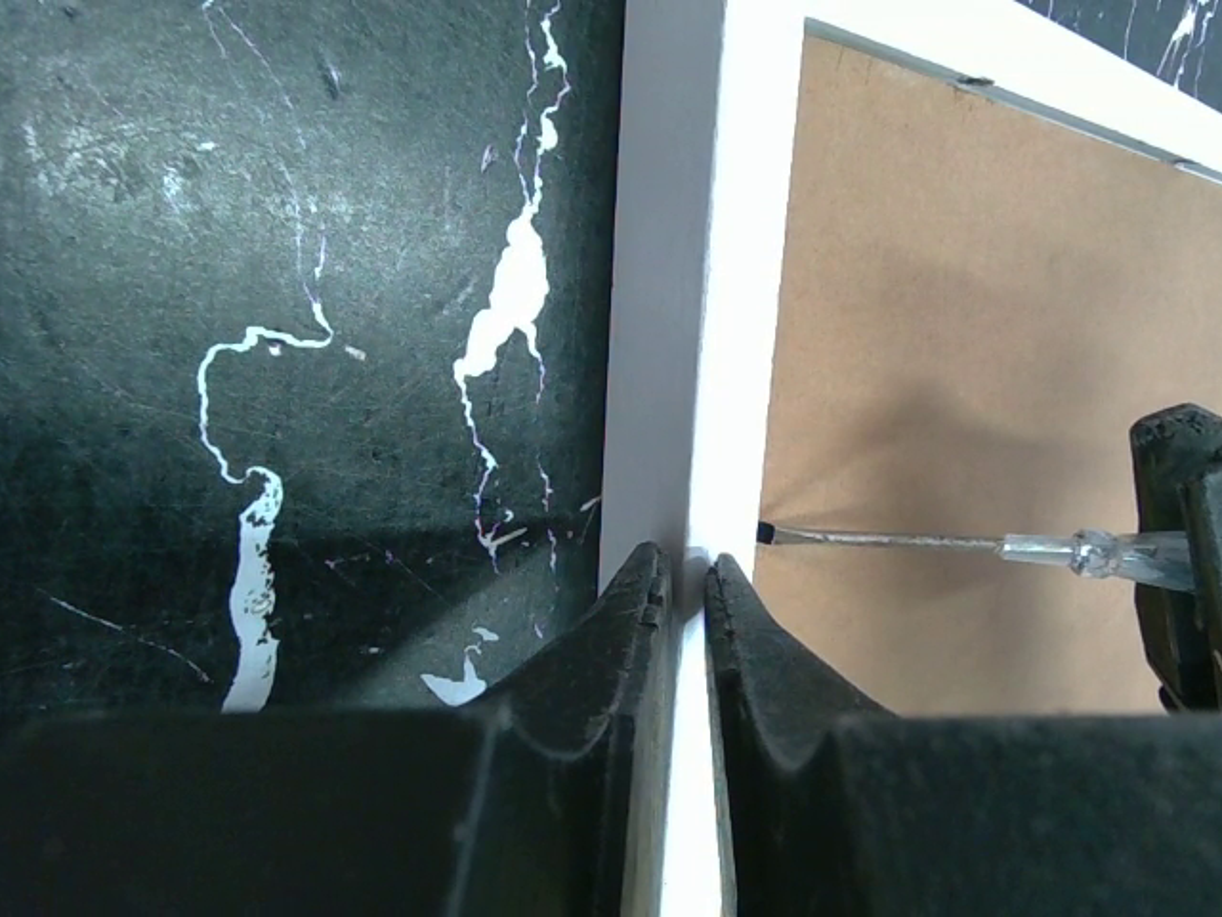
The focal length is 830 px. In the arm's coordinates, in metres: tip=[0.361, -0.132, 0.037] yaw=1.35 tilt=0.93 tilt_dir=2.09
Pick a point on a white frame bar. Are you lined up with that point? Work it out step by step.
White frame bar: at (711, 52)
Spot straight below the gripper: (608, 531)
Error right in the image ≈ 0.004 m
Error up in the image ≈ 0.085 m
Image right, in the arm's axes = (cos(yaw), sin(yaw)) = (cos(1.35), sin(1.35)) = (0.219, 0.976)
Image up, in the arm's axes = (-sin(yaw), cos(yaw)) = (-0.976, 0.219)
Move = error right × image right + error up × image up = 0.004 × (0.219, 0.976) + 0.085 × (-0.976, 0.219) = (-0.082, 0.023) m
New position = tip + move = (0.361, -0.132) + (-0.082, 0.023) = (0.279, -0.109) m
Distance to move = √((-0.082)² + 0.023²) = 0.085 m
Lined up (within 0.02 m)? 0.085 ≥ 0.02, so no
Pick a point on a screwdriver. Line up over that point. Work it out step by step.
Screwdriver: at (1144, 558)
Spot straight below the gripper: (608, 531)
Error right in the image ≈ 0.085 m
Error up in the image ≈ -0.009 m
Image right, in the arm's axes = (cos(yaw), sin(yaw)) = (cos(1.35), sin(1.35)) = (0.219, 0.976)
Image up, in the arm's axes = (-sin(yaw), cos(yaw)) = (-0.976, 0.219)
Move = error right × image right + error up × image up = 0.085 × (0.219, 0.976) + (-0.009) × (-0.976, 0.219) = (0.027, 0.081) m
New position = tip + move = (0.361, -0.132) + (0.027, 0.081) = (0.388, -0.051) m
Distance to move = √(0.027² + 0.081²) = 0.085 m
Lined up before moving (within 0.02 m)? 0.085 ≥ 0.02, so no
